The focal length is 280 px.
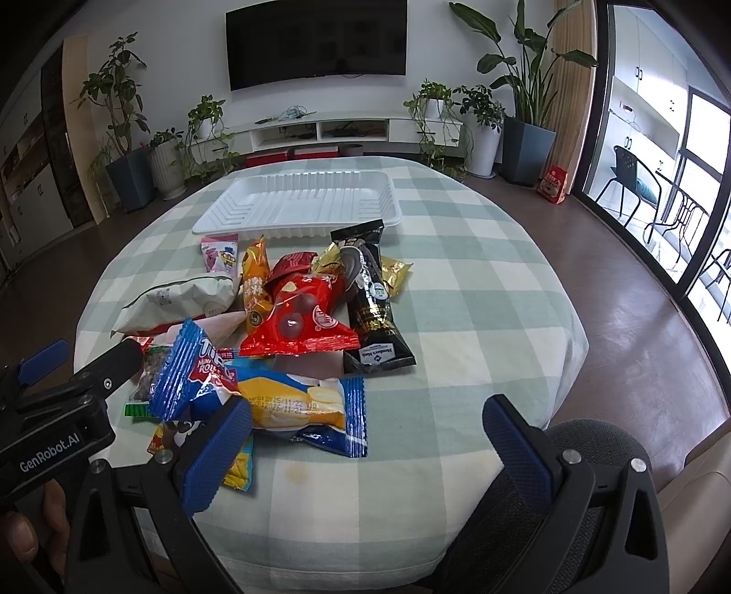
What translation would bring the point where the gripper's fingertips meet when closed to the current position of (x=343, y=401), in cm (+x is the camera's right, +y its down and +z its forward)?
(-1.6, 1.7, 4.1)

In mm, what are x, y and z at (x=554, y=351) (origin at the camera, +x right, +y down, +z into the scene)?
(172, 32, 212)

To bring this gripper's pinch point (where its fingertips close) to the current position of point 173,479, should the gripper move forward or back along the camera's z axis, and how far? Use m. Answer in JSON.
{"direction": "back", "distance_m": 0.076}

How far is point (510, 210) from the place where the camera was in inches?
59.58

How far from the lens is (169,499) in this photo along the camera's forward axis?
4.5 cm

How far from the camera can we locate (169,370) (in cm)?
11.5

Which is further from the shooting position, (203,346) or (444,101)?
(444,101)

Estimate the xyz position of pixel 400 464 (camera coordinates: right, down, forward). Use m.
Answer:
(0.021, 0.092, 0.155)

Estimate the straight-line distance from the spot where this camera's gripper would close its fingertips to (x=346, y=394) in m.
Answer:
0.054

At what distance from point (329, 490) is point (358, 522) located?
0.027 meters

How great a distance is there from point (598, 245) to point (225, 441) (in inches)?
81.83

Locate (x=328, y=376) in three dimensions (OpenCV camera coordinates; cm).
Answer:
(-2.8, 4.4, 19.9)

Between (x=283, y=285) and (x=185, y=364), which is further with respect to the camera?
(x=283, y=285)

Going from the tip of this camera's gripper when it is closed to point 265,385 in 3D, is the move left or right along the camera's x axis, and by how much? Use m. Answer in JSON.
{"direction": "left", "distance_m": 0.058}

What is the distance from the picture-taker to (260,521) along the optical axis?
126 millimetres

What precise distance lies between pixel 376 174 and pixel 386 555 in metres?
0.483

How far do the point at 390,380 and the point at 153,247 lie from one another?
41.8cm

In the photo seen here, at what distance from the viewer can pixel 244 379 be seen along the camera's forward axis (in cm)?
14.5

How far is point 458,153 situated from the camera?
1.842 m

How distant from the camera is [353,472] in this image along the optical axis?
0.152 m

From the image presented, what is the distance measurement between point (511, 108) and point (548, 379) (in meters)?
2.472

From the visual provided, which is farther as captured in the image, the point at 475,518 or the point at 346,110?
the point at 346,110

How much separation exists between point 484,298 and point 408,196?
0.241 metres

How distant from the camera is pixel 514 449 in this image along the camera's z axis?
0.076 metres

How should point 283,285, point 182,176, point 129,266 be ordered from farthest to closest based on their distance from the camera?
1. point 182,176
2. point 129,266
3. point 283,285

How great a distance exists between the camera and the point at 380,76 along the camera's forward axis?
1.547m

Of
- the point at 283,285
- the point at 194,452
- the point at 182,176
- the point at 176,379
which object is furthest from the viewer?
the point at 182,176
